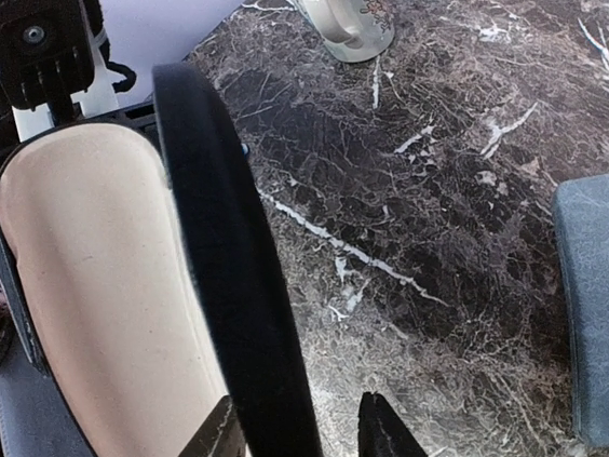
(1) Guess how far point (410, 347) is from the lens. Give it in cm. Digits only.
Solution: 23.7
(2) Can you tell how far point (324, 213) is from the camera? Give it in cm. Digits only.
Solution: 30.8
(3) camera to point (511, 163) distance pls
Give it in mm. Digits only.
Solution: 245
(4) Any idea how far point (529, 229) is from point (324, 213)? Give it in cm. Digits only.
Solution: 16.3
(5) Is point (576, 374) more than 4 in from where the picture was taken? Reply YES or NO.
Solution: YES
